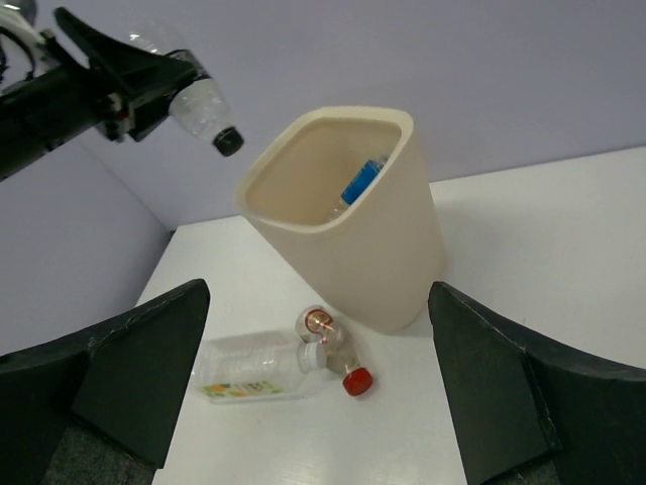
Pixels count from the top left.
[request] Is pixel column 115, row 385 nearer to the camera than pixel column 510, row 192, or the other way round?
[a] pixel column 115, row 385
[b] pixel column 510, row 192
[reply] a
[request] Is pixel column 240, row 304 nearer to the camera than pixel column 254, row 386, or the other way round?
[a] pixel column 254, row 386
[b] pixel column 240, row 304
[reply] a
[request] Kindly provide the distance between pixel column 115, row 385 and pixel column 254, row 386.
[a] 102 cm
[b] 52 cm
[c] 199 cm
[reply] b
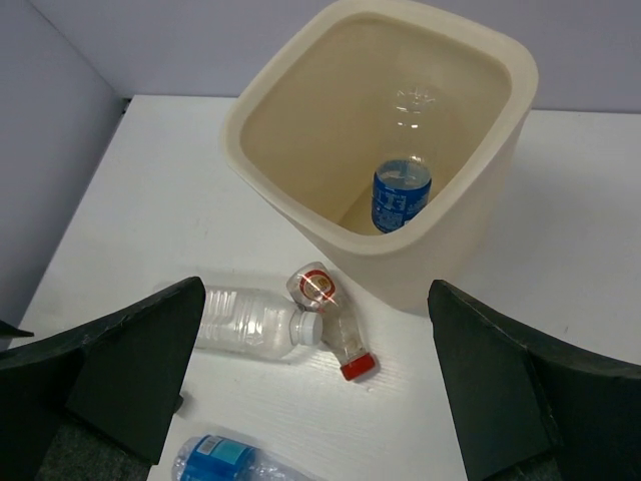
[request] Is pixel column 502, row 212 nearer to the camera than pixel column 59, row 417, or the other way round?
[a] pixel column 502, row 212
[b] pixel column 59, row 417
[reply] b
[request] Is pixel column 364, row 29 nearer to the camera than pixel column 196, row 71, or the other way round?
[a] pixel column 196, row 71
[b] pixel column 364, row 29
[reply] b
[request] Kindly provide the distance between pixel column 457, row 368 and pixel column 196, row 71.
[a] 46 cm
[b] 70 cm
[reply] b
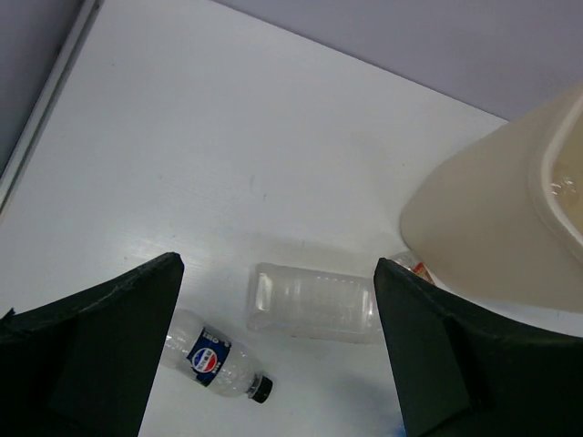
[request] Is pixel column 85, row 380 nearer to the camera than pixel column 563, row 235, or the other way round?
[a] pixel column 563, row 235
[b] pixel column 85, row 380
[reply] b
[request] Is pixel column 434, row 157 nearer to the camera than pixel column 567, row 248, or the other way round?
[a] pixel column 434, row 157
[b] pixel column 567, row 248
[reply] b
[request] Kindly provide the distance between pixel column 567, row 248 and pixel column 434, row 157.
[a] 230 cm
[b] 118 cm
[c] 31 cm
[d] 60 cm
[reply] c
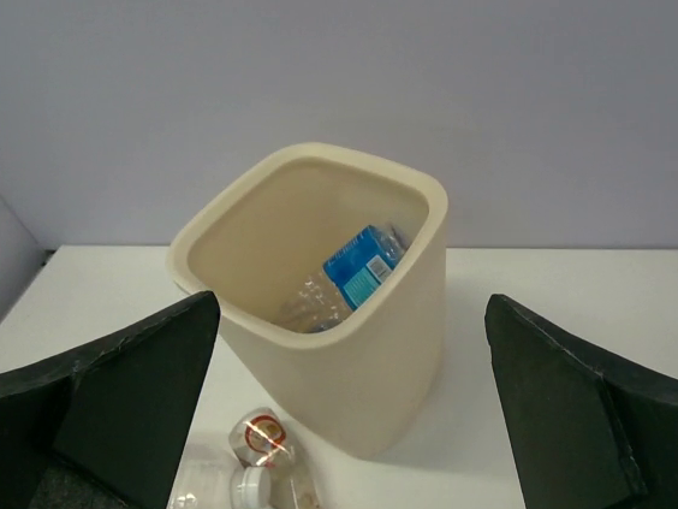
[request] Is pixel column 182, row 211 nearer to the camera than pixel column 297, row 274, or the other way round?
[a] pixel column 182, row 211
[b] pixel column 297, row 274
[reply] b
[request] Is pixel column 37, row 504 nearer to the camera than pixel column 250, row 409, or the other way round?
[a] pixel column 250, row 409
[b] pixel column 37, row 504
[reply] b
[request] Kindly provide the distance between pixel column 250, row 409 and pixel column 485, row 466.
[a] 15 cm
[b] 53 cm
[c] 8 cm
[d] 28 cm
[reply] d
